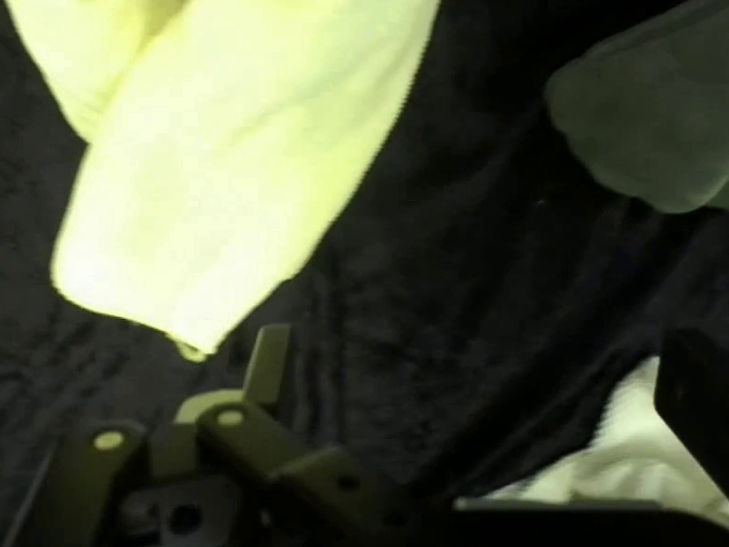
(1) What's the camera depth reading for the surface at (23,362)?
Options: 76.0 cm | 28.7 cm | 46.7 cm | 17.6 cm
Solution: 28.7 cm
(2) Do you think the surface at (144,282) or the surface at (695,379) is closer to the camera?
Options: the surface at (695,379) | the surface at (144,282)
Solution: the surface at (695,379)
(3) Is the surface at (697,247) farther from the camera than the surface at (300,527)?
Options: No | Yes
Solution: Yes
